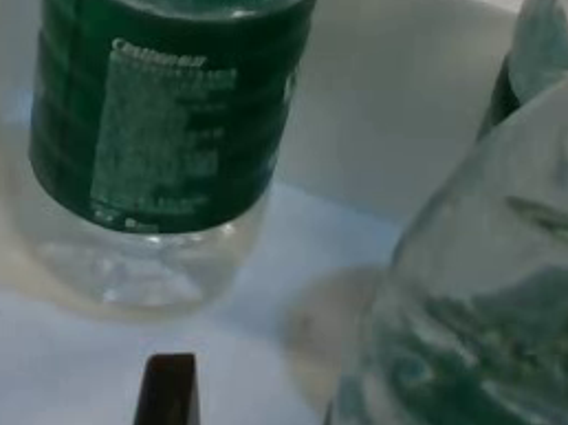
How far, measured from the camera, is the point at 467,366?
16.1cm

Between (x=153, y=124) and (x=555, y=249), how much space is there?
14.5cm

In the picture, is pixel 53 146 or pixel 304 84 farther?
pixel 304 84

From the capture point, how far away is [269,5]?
0.268 metres

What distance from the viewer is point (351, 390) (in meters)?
0.185

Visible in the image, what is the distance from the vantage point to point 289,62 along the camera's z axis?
11.31 inches

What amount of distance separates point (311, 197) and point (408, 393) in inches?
8.11

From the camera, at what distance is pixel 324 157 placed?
36.4 cm

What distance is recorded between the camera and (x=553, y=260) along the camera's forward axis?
15.2 cm

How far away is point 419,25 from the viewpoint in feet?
1.076

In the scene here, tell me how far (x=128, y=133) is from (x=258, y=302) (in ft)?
0.243

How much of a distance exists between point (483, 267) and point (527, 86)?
0.105m

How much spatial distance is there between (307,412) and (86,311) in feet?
0.195

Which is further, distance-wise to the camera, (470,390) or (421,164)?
(421,164)

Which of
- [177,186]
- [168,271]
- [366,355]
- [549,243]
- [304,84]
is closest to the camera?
[549,243]

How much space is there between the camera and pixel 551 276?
5.99 inches

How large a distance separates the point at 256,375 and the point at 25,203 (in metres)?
0.072

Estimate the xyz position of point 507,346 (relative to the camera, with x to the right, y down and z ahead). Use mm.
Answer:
(26, 16, 156)

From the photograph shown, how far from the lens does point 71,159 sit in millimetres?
296

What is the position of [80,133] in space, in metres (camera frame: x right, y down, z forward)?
(-0.045, -0.017, 0.290)

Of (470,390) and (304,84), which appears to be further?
(304,84)

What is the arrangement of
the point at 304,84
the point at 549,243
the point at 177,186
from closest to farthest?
the point at 549,243, the point at 177,186, the point at 304,84

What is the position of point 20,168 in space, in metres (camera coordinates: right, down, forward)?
(-0.071, -0.012, 0.358)
